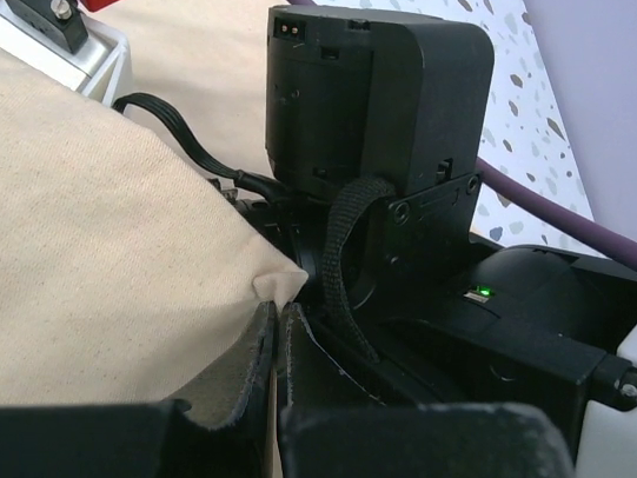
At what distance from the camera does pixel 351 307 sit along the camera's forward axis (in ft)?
0.458

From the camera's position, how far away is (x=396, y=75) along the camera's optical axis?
12.2cm

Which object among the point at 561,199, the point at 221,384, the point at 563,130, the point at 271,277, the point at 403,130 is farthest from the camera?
the point at 563,130

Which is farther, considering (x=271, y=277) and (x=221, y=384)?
(x=271, y=277)

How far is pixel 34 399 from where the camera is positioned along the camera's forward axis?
123 mm

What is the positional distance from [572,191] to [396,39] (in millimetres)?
424

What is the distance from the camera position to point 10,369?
0.121 metres

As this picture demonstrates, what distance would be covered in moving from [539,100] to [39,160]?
1.603ft

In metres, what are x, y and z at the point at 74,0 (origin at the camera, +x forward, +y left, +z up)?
(0.142, 0.077, 0.076)

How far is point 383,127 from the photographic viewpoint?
0.129 metres

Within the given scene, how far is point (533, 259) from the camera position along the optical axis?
14.3cm

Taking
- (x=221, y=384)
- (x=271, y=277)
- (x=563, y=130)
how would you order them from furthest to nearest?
(x=563, y=130), (x=271, y=277), (x=221, y=384)

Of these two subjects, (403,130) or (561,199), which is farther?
(561,199)

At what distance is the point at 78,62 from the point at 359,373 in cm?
13.2

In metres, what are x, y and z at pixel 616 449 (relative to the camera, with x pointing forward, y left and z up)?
(0.091, -0.059, -0.042)

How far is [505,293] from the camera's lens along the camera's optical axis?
12.6 cm

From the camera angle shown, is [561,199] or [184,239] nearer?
[184,239]

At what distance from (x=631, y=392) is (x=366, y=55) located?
3.92 inches

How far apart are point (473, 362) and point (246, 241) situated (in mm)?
77

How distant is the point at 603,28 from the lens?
0.469 metres

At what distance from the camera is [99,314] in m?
0.129

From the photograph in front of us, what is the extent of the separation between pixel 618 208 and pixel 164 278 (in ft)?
1.582

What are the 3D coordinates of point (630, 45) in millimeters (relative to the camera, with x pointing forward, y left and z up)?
(450, -305, 189)
